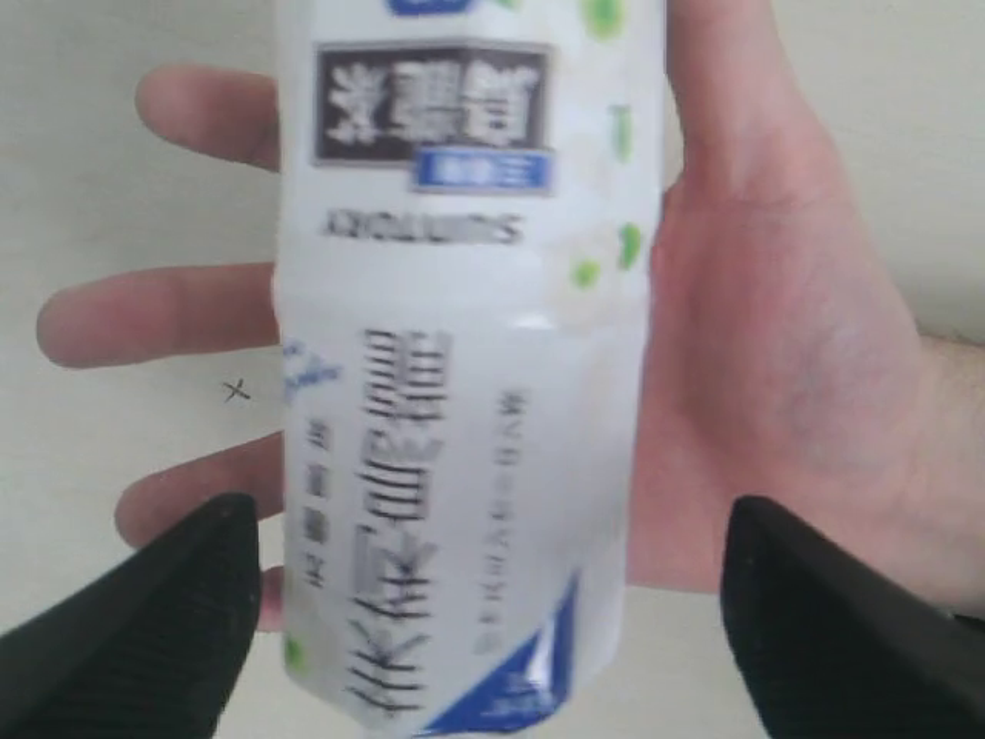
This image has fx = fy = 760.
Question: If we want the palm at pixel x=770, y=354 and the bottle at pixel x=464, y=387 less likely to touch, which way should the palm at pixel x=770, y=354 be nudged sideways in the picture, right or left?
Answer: right

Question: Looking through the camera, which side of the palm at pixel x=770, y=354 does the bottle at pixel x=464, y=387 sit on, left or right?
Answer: left

